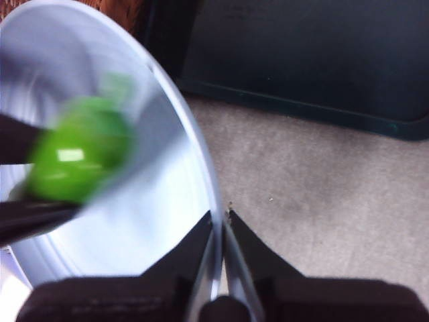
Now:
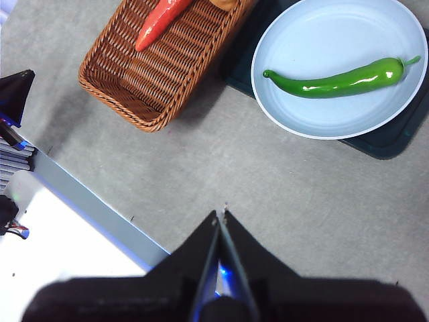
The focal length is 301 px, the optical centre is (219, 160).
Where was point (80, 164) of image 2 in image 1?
hidden
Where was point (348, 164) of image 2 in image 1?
[363, 164]
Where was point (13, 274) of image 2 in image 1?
out of view
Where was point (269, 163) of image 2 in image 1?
[237, 190]
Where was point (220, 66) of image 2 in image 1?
hidden
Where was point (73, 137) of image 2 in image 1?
hidden
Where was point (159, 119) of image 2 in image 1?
hidden
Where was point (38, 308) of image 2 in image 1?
on the gripper
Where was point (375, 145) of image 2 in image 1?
[403, 119]
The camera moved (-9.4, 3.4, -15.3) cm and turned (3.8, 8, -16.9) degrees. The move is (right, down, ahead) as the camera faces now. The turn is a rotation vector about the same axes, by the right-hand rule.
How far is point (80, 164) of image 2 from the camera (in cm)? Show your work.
Same point in image 1: hidden, so can't triangulate
Depth ≈ 51.1 cm
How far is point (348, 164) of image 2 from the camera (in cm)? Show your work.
Same point in image 1: (363, 164)
Lens distortion: small
Without the rotation = (363, 164) rotated by (-3.8, -8, 16.9) degrees = (306, 217)
Shift in y = 217 - 164 = 53 px
Pixels from centre = 217 - 160 = 57 px
Depth = (focal length * move down - pixels from centre * move ahead) / shift = (301 * 3.4 - 57 * (-15.3)) / 53 = (1023.4 - (-872.1)) / 53 = 1895.5 / 53 = 35.8 cm
